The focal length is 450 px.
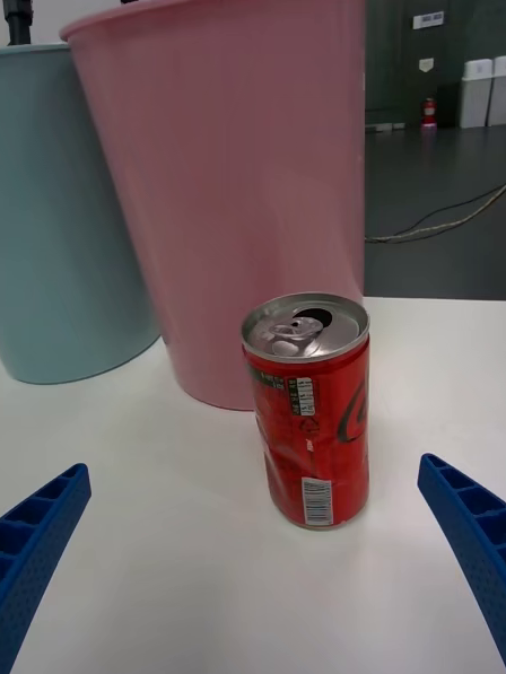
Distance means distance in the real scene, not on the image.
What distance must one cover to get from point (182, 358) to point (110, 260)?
9.9cm

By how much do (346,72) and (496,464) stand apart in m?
0.21

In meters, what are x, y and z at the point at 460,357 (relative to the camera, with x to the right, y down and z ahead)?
(0.146, 0.014, 0.312)

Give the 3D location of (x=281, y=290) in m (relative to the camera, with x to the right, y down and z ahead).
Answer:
(0.016, -0.026, 0.248)

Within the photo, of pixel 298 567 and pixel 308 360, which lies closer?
pixel 308 360

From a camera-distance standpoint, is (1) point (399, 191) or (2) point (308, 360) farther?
(1) point (399, 191)

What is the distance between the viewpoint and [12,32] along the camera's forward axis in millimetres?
680

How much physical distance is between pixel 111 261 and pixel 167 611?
23.8 cm

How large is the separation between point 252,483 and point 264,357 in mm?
107

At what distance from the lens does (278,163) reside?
0.21 m

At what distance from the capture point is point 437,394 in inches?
11.13

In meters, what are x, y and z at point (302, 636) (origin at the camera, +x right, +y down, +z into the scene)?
(0.020, 0.120, 0.173)

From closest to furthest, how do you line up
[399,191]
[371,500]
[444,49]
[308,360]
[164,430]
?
1. [308,360]
2. [371,500]
3. [164,430]
4. [399,191]
5. [444,49]

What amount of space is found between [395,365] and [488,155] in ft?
16.27

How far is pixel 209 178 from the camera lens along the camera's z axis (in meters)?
0.21

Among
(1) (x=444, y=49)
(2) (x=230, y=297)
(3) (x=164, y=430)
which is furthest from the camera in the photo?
(1) (x=444, y=49)

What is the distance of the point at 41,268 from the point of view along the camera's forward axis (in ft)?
1.00

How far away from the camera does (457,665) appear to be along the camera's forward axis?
0.516 feet

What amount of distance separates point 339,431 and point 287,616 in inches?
3.19

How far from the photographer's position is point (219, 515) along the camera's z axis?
22.8 cm

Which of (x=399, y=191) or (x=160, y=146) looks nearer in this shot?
(x=160, y=146)

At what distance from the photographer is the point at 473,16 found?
520.2 centimetres

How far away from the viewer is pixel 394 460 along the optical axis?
0.795 feet
